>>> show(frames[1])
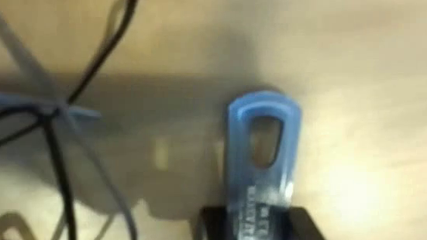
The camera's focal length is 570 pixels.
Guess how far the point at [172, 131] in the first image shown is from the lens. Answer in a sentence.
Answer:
In camera coordinates, the point at [172, 131] in the first image shown has a depth of 16.0 cm.
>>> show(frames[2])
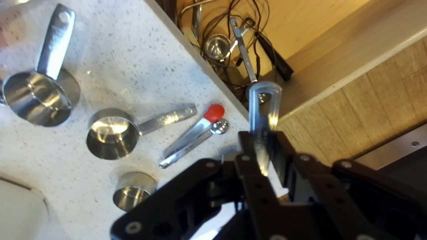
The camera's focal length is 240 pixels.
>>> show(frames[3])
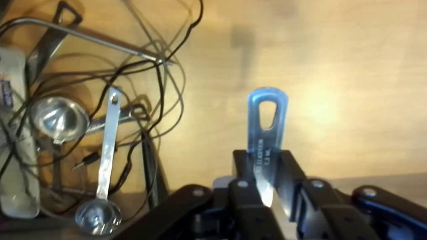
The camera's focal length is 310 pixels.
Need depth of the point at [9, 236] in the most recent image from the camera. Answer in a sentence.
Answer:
In camera coordinates, the point at [9, 236] in the most recent image has a depth of 28.0 cm.
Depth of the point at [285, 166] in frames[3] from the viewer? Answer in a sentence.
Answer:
The distance between the camera and the point at [285, 166] in frames[3] comes out to 14.6 cm.
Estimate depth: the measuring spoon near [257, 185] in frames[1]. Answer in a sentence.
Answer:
The distance between the lens and the measuring spoon near [257, 185] in frames[1] is 16.2 cm.
